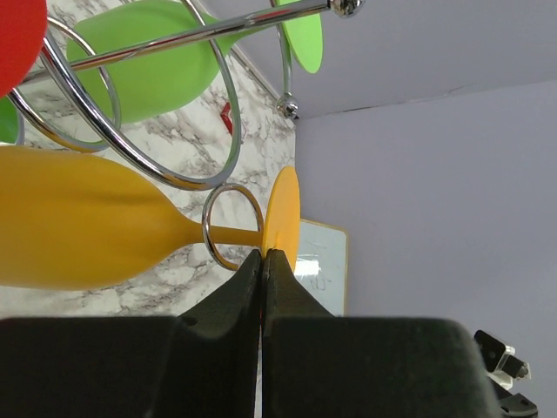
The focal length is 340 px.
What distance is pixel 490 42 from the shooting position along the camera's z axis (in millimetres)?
648

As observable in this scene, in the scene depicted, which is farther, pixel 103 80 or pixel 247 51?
pixel 247 51

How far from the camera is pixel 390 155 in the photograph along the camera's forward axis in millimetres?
885

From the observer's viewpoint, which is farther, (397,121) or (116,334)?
(397,121)

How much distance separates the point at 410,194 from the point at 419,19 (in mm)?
396

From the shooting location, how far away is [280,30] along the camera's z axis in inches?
7.38

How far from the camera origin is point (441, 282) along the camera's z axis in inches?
31.07

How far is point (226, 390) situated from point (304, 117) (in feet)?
3.275

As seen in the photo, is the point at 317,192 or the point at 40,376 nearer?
the point at 40,376

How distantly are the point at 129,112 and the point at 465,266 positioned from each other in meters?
0.769

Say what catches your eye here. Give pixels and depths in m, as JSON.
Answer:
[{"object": "rack", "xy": [218, 33], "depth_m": 0.145}]

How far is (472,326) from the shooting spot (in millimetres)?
749

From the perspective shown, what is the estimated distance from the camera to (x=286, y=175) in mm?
165

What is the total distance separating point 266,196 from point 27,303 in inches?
20.33

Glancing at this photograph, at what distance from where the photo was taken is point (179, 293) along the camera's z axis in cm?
48.4

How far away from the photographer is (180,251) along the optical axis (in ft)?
1.606

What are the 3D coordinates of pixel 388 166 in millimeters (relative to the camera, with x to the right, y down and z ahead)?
(277, -121, 882)

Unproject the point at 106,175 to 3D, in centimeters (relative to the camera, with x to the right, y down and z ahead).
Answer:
(-8.9, -1.9, 17.2)
